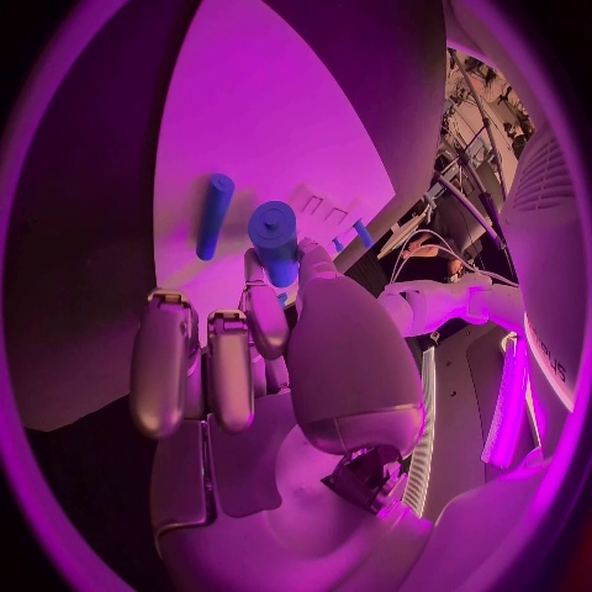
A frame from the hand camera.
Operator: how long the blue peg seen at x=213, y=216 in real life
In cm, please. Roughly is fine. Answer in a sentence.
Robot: The longest visible dimension of the blue peg seen at x=213, y=216 is 5 cm.
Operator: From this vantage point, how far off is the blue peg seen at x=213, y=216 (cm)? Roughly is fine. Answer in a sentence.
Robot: Seen from the camera, the blue peg seen at x=213, y=216 lies at a depth of 8 cm.
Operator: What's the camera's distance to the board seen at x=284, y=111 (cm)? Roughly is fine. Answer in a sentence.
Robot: The board seen at x=284, y=111 lies at roughly 7 cm from the camera.
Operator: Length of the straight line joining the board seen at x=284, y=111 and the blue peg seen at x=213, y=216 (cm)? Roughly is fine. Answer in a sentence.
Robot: The blue peg seen at x=213, y=216 lies at a distance from the board seen at x=284, y=111 of about 6 cm.
